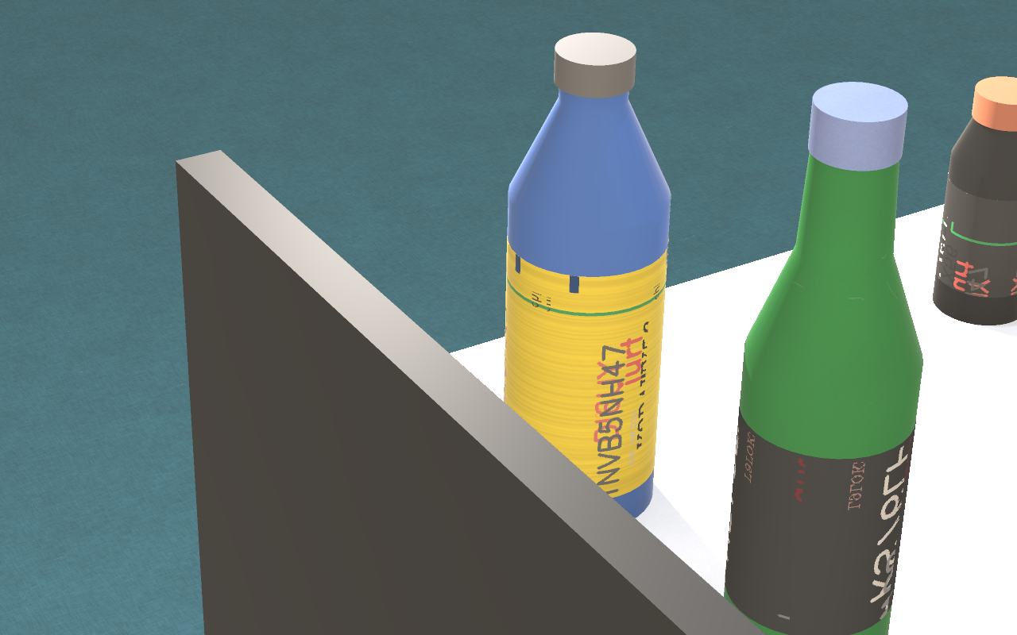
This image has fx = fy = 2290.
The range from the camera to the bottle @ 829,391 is 74.7 cm.
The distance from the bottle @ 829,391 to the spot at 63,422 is 195.5 cm.
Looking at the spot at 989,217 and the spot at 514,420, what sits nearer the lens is the spot at 514,420.
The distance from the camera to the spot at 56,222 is 301.4 cm.
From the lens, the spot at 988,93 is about 102.3 cm away.
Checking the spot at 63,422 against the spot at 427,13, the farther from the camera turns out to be the spot at 427,13.
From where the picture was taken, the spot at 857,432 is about 75.4 cm away.
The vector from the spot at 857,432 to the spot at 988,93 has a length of 31.9 cm.
